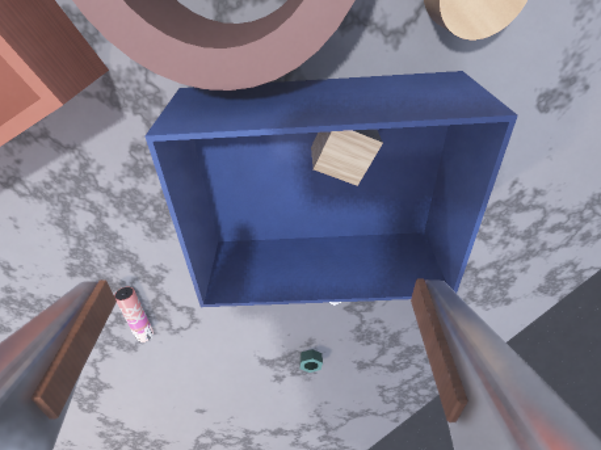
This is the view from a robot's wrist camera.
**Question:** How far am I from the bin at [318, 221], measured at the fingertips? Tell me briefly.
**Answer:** Right now, the bin at [318, 221] is 151 millimeters from the gripper tips.

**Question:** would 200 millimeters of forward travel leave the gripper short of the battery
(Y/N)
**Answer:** N

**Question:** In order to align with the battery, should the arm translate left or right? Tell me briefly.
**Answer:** From the hand's current position, the battery is to the left.

